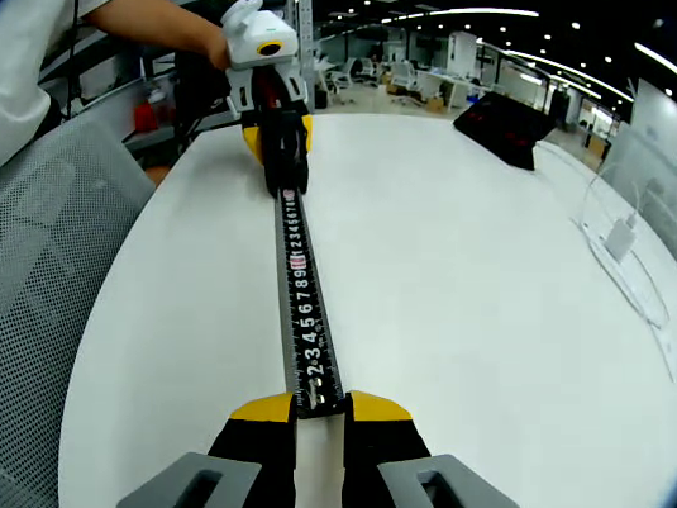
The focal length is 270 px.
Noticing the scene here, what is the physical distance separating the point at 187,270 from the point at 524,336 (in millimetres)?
265

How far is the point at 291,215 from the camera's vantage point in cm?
23.3

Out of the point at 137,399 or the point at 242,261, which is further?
the point at 242,261

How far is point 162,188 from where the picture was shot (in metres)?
0.320

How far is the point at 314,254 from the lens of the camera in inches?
8.52

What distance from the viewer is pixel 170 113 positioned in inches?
35.03

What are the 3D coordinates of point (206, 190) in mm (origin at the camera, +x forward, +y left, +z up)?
(303, 165, 81)

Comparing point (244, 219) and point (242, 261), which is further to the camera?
point (244, 219)

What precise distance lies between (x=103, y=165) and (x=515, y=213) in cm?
51.4

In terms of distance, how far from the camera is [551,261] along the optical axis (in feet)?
0.682

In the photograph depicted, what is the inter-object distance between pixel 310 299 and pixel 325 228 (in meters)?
0.089

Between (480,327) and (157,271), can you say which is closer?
(480,327)

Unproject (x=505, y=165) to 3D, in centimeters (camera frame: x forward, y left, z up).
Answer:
(39.1, -29.9, 15.7)

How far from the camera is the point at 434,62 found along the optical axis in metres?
4.472

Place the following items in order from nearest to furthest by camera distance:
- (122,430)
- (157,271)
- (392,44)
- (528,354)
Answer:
(122,430)
(528,354)
(157,271)
(392,44)

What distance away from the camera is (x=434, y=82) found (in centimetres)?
357.3

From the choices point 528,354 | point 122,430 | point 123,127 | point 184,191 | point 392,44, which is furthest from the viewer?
point 392,44

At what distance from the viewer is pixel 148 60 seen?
159.1cm

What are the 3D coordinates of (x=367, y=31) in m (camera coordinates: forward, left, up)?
(4.161, -0.701, 4.673)

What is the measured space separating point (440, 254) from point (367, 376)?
0.123 meters

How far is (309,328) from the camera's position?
0.503 ft

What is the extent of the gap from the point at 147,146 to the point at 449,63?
5.641m

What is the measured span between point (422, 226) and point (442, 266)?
0.180 feet
